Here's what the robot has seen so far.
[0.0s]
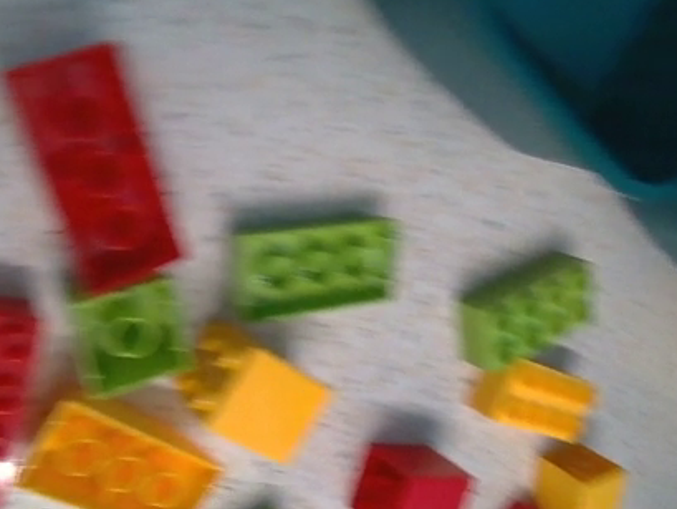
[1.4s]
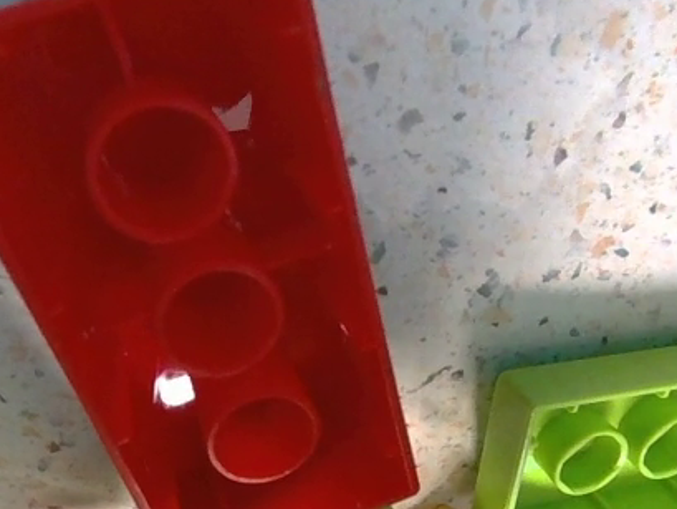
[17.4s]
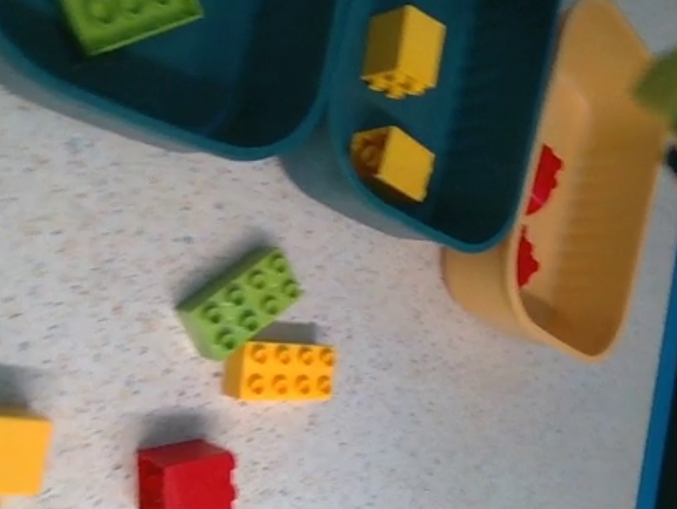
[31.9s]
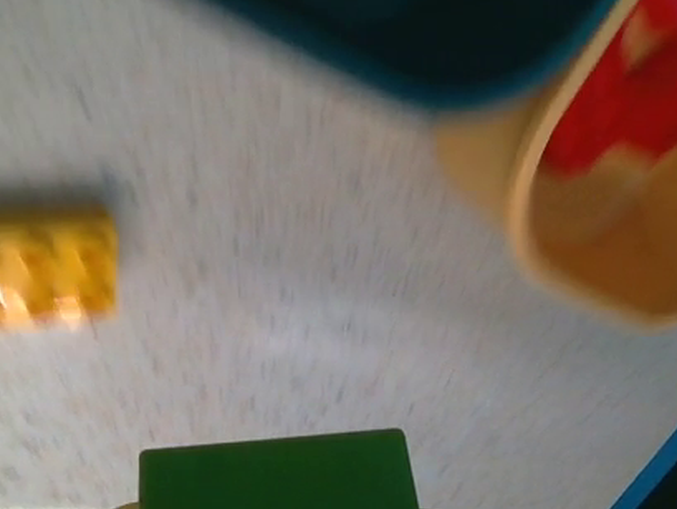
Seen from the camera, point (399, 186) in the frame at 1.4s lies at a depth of 0.088 m.
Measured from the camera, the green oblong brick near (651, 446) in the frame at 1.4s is 0.114 m away.
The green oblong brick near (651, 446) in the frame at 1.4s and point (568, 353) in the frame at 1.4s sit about 0.023 m from each other.
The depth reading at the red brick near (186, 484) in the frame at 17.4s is 0.293 m.
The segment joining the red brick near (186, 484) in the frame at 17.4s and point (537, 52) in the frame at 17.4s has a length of 0.342 m.
